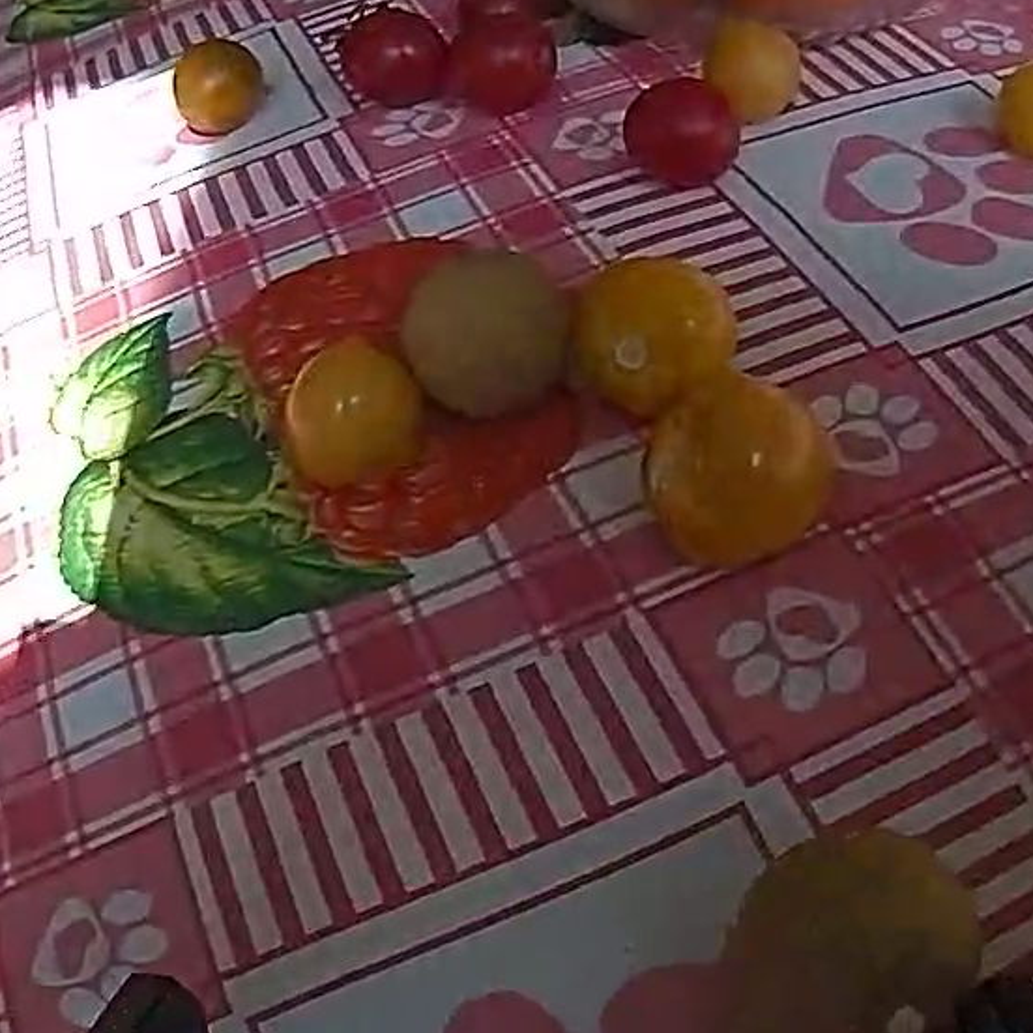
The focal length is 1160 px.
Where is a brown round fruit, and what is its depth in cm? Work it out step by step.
Pixel: (487, 317)
Edge pixels: (401, 322), (566, 344)
Size in the image = √((566 - 401)² + (344 - 322)²) = 166 px
Real size ≈ 2.4 cm
Distance from the camera = focal length × real size / size in the image = 1160 × 2.4 / 166 = 16.8 cm
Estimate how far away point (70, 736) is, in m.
0.151
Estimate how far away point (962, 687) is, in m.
0.141
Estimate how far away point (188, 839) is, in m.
0.142
